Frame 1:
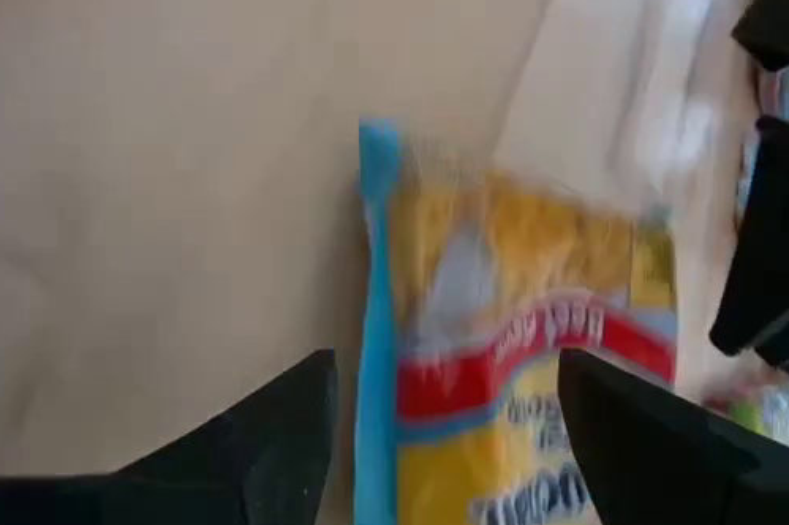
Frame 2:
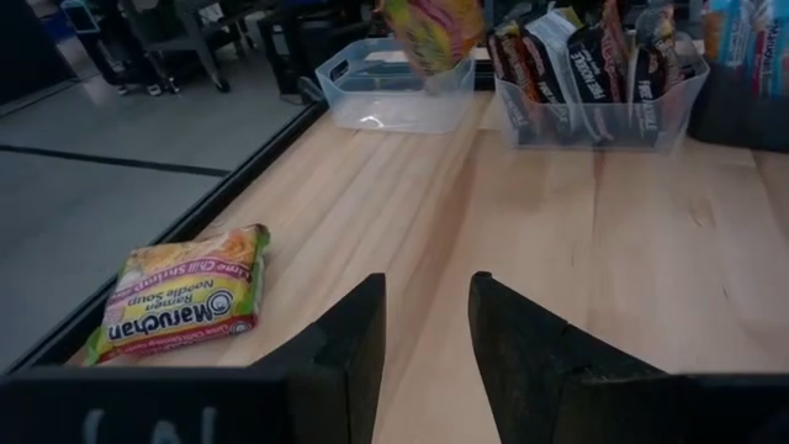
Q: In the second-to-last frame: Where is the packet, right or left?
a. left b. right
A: b. right
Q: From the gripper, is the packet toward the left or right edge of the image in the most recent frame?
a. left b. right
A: a. left
